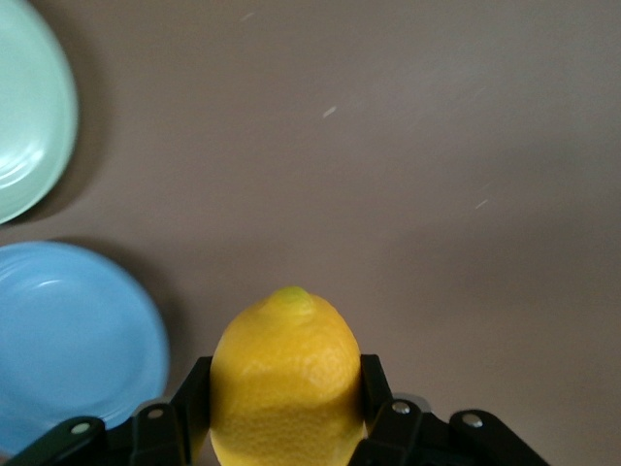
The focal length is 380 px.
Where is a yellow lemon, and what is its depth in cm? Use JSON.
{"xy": [286, 373], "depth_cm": 12.4}
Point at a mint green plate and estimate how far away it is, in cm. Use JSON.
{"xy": [24, 116], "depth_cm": 30.6}
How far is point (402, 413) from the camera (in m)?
0.110
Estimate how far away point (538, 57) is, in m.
0.321
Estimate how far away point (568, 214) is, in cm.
34.5
